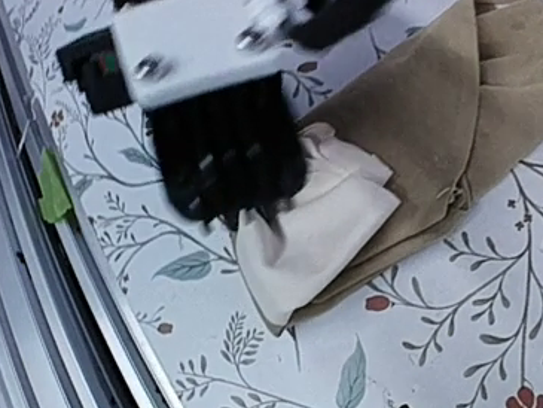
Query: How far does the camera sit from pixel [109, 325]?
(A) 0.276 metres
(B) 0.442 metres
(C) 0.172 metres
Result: A
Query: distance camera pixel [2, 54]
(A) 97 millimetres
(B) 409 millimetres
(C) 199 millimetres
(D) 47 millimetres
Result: B
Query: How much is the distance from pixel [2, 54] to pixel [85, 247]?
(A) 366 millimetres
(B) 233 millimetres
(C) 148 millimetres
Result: B
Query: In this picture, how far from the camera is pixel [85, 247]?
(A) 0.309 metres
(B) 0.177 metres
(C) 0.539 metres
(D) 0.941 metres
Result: A
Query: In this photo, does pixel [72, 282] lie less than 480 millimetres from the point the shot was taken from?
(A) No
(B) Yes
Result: B
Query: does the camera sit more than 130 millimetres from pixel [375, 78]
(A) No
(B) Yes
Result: B
